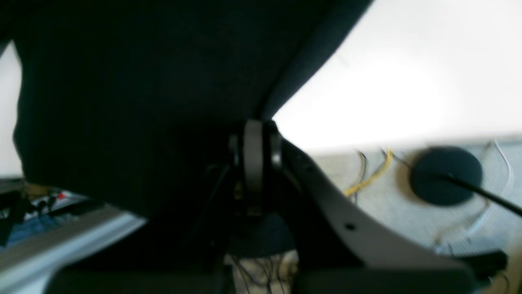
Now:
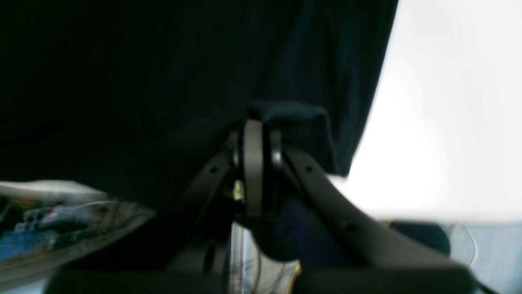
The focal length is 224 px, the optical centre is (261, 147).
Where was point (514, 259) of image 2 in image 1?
out of view
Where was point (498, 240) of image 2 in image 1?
out of view
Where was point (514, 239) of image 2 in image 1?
out of view
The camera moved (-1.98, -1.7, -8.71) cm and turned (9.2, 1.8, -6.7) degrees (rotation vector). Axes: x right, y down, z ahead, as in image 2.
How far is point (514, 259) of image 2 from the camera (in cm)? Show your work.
Same point in image 1: out of view, so can't triangulate
Depth by eye ≈ 78.9 cm
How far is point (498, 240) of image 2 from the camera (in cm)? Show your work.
Same point in image 1: out of view, so can't triangulate
Depth by eye ≈ 80.3 cm
